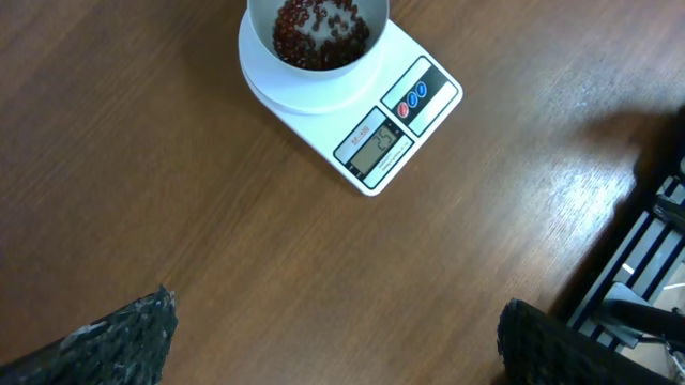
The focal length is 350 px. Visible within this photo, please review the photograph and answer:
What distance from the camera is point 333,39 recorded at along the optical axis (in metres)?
0.332

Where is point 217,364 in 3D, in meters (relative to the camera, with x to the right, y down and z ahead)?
(-0.126, 0.171, 0.346)

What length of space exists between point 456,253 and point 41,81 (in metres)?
0.478

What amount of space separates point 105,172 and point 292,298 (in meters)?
0.236

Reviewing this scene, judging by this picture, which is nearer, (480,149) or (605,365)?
(605,365)

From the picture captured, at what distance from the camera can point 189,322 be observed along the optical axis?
1.145 feet

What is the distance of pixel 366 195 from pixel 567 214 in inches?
8.63

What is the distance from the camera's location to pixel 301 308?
1.162ft

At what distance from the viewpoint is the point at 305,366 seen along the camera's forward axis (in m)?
0.349

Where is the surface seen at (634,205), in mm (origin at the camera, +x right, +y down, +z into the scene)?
(318, 14, 375)

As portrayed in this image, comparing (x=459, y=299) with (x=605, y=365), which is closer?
(x=605, y=365)

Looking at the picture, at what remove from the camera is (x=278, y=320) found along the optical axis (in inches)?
13.86

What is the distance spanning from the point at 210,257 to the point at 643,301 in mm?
439

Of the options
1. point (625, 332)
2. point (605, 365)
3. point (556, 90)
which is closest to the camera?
point (605, 365)

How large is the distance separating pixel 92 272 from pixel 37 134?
0.158 m

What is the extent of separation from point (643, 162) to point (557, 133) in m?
0.103

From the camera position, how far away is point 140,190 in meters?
0.360

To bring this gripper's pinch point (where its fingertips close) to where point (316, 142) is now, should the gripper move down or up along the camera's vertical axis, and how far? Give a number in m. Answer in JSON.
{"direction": "up", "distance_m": 0.084}

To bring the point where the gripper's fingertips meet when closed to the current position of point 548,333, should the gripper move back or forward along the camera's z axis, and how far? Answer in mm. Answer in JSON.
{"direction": "back", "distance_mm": 18}

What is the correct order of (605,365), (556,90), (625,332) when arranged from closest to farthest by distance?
(605,365) → (625,332) → (556,90)

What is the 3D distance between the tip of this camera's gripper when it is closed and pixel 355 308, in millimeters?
274

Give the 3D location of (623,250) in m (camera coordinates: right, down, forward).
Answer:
(0.287, 0.059, 0.352)

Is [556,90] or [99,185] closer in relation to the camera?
[99,185]

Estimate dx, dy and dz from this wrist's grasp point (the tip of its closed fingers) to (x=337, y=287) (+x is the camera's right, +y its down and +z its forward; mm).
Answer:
(-5, 63, 262)

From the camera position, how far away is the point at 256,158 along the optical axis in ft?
1.201

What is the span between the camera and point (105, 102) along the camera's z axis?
36.7cm

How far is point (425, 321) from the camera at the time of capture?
14.06 inches
